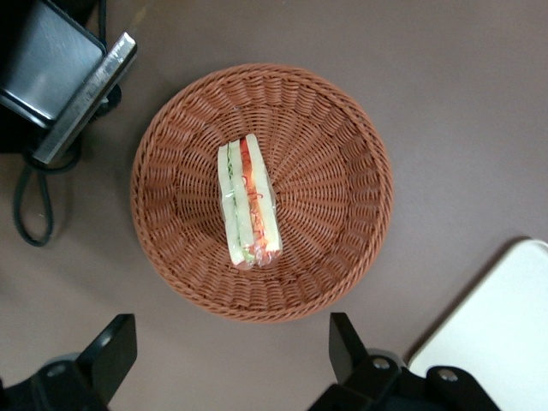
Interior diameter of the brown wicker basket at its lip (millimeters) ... 276 mm
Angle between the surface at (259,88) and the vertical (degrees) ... 32 deg
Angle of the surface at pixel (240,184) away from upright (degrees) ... 46 deg
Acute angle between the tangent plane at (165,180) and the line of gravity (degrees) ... 29 deg
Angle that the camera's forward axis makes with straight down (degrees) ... 9 deg
